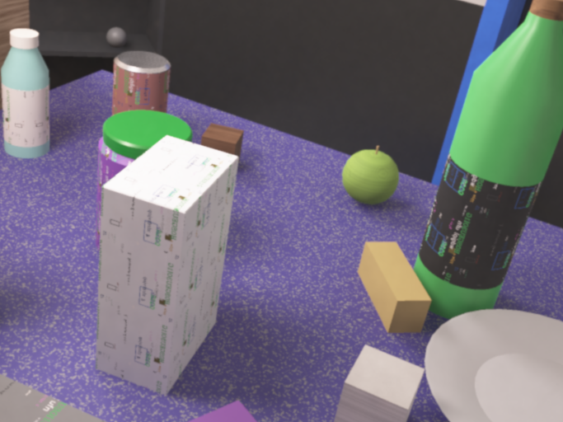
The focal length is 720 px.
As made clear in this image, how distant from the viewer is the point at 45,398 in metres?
0.525

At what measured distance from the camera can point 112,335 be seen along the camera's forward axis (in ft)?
1.831

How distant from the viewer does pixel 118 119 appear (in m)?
0.672

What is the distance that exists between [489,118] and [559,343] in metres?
0.235

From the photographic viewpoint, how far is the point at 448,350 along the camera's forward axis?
2.133 feet

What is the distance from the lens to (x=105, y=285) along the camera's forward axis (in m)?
0.536

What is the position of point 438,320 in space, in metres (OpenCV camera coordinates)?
(0.154, 0.108, 0.710)

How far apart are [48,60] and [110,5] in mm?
248

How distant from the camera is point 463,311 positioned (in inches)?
27.86

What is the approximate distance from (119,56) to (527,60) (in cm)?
47.3

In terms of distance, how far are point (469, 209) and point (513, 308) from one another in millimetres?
153

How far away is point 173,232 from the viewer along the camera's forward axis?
1.618 ft

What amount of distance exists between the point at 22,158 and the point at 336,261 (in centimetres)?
39.3

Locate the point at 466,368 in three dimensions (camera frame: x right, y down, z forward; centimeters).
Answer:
(16.5, 14.1, 64.3)

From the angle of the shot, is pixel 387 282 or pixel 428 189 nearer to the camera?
pixel 387 282

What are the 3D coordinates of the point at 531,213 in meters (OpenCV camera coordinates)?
(0.792, 0.009, 2.287)

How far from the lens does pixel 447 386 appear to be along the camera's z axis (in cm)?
60.9

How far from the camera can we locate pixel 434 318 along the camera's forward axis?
711 mm

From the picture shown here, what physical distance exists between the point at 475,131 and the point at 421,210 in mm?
275
